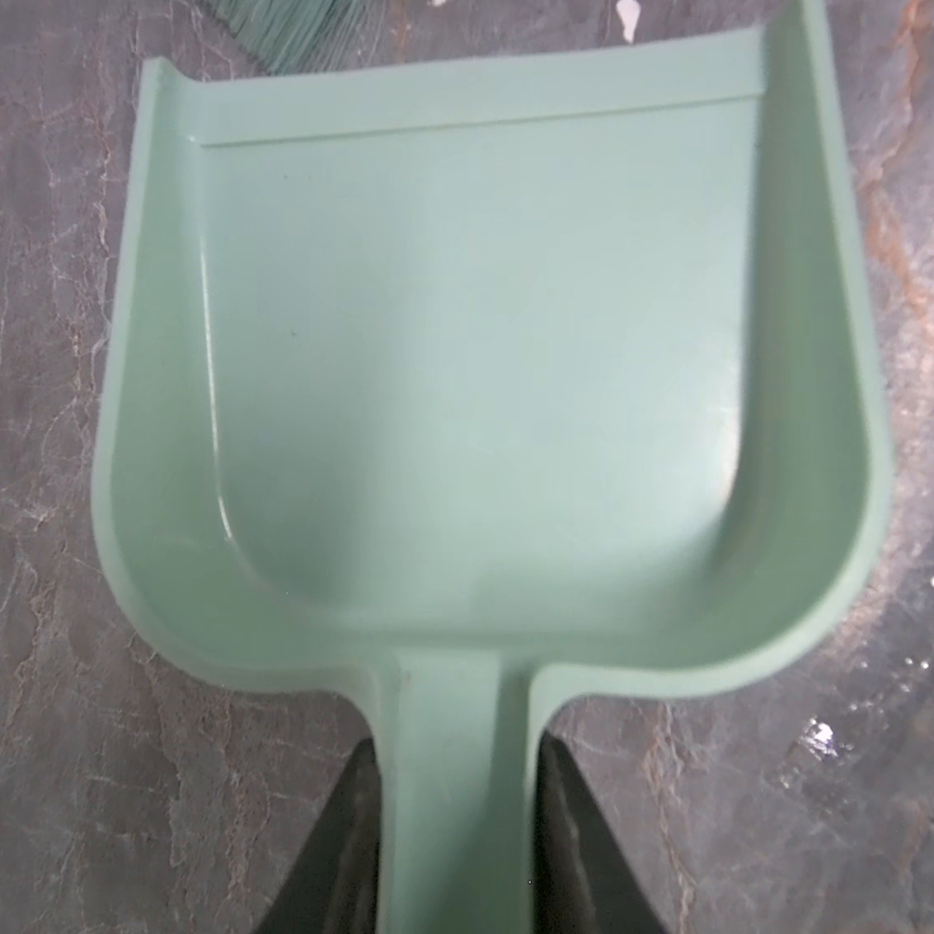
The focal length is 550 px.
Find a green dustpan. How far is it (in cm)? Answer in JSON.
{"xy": [493, 300], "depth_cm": 12.5}
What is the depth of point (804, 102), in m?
0.109
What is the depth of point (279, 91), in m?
0.131
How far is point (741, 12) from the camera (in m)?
0.140
